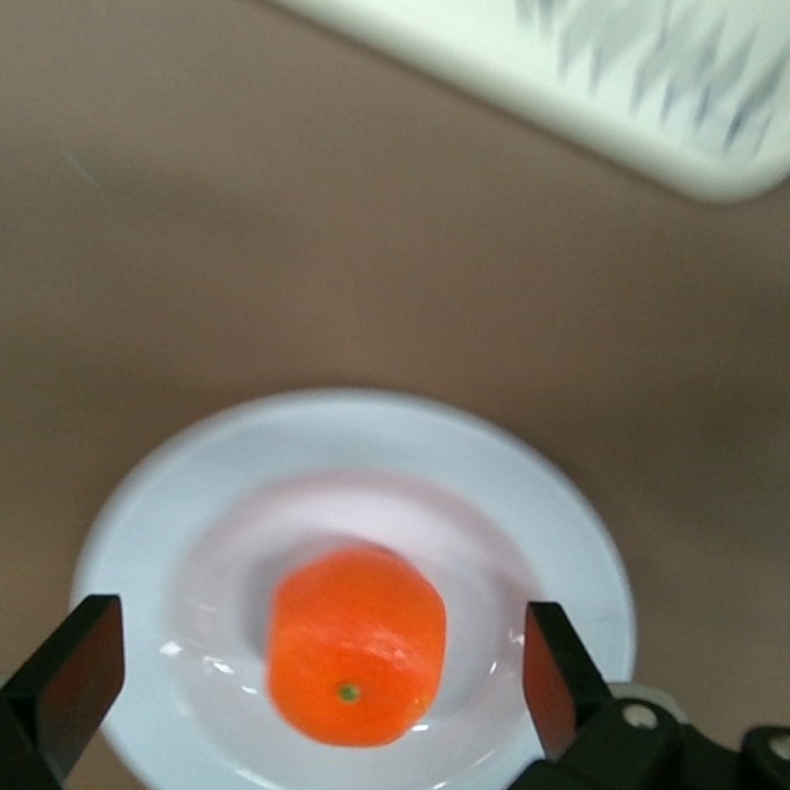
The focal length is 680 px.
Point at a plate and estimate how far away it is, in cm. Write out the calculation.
Position in the image: (289, 477)
Endpoints: (74, 592), (629, 592)
Apparent size = 629 − 74 = 555 px
Physical size ≈ 23.0 cm
Depth = focal length × physical size / apparent size = 680 × 23.0 / 555 = 28.2 cm
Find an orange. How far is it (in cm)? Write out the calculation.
Position in the image: (356, 623)
Endpoints: (357, 548), (357, 745)
Apparent size = 745 − 548 = 197 px
Physical size ≈ 7.4 cm
Depth = focal length × physical size / apparent size = 680 × 7.4 / 197 = 25.5 cm
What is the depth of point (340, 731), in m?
0.258
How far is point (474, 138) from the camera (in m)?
0.244
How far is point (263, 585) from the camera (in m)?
0.285
